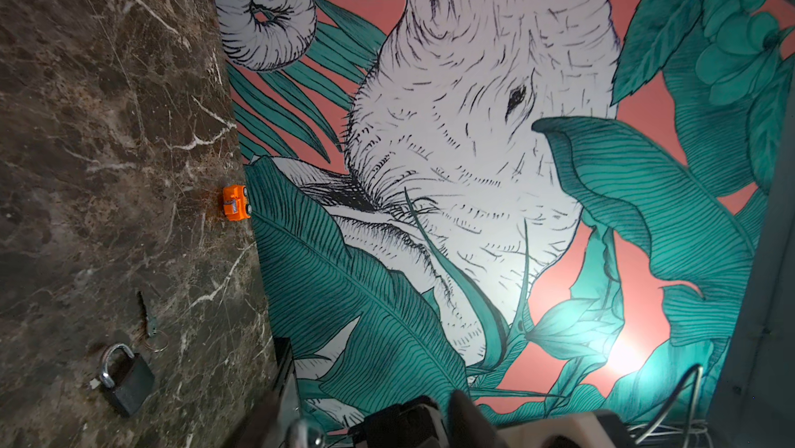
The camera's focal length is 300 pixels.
Q: With a depth crop keeping only points farther than some threshold, which of the small dark padlock seen at (x=125, y=387) or the orange toy car seen at (x=236, y=206) could be kept while the other is removed? Format: JSON
A: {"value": "the orange toy car"}
Q: Is the left half of the image free of the small dark padlock seen at (x=125, y=387)? Format: JSON
A: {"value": "no"}
Q: Towing the small dark padlock seen at (x=125, y=387) and the orange toy car seen at (x=236, y=206) away from the lens together, is the small dark padlock seen at (x=125, y=387) the trailing one? Format: JSON
A: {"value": "yes"}
